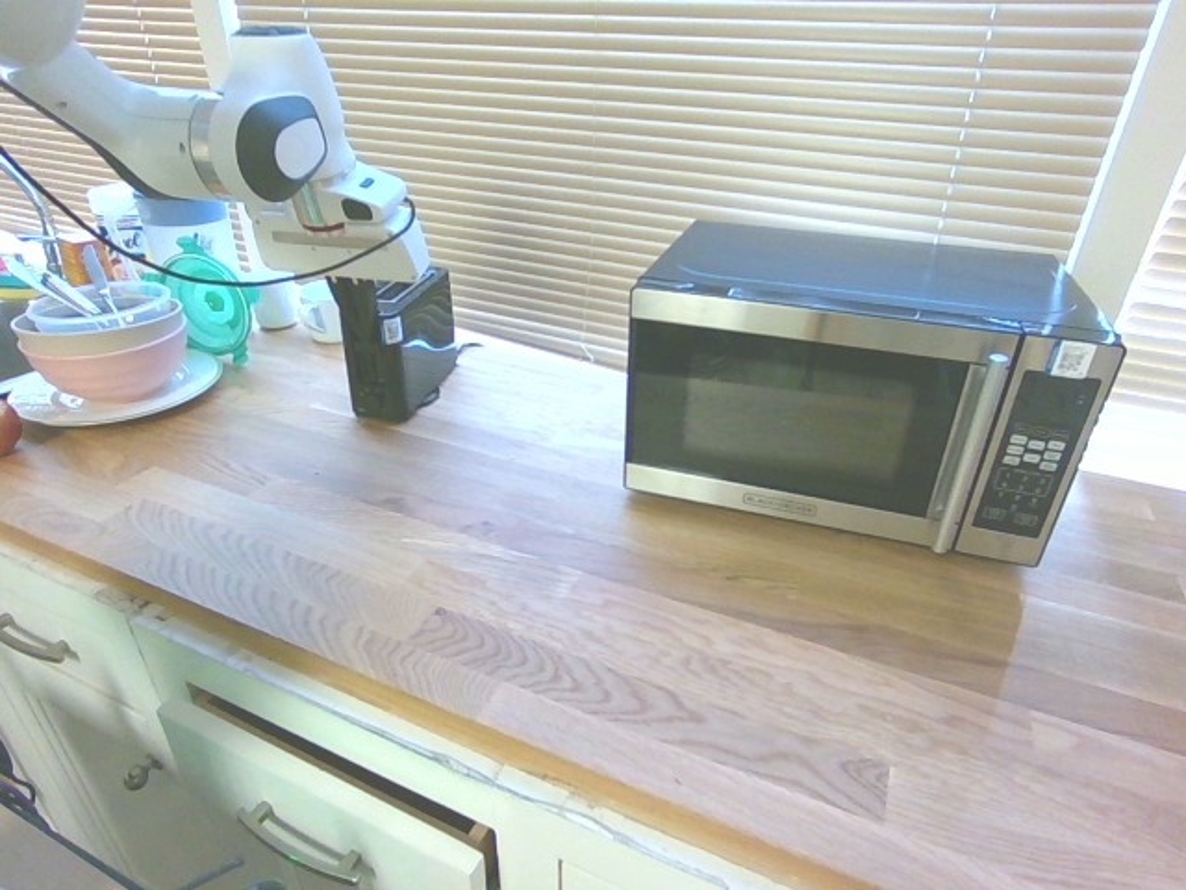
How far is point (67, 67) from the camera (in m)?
0.564
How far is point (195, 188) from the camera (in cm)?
65.4
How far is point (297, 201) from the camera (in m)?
0.742
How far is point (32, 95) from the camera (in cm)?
55.0
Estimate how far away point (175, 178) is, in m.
0.650
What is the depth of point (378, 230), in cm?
76.3
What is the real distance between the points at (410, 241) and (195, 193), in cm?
20.2
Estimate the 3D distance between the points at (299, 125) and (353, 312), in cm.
25.9
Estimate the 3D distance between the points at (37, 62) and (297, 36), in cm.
24.6
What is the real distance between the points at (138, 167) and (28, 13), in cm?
23.0
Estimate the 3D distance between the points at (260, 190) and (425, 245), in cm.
19.6
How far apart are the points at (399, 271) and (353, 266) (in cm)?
5.7
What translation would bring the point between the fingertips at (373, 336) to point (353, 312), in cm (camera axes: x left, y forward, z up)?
1.4, -3.5, 2.4
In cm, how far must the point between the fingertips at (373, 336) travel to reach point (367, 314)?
4.5
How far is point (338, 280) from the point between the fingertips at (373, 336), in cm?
8.7
